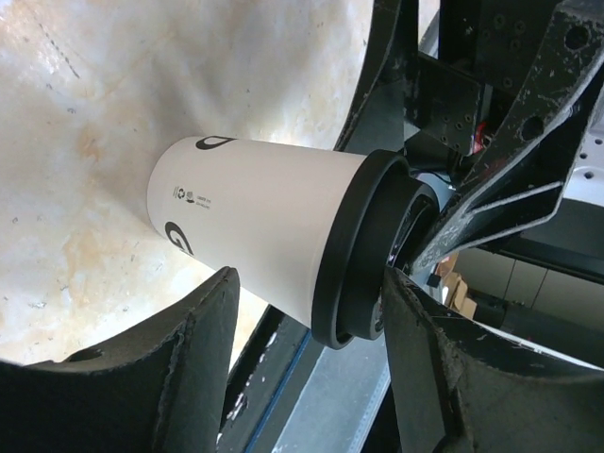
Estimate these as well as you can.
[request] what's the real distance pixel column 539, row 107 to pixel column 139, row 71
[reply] Roughly 16.8cm.
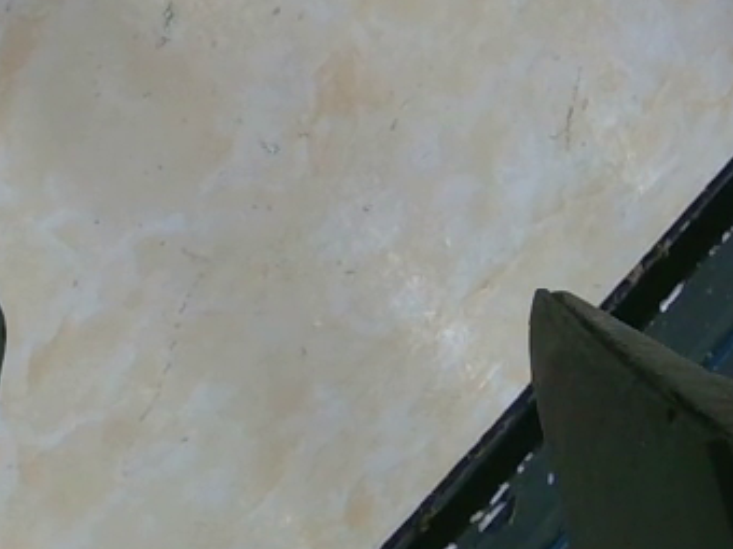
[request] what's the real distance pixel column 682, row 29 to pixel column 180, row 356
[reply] Roughly 23.7cm.
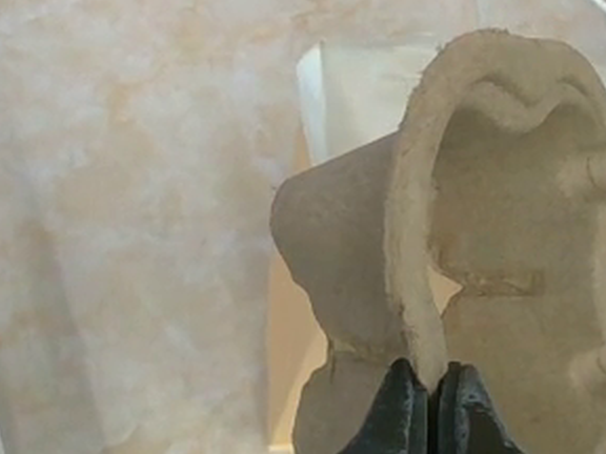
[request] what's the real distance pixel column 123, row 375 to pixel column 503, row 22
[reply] Roughly 40.3cm.
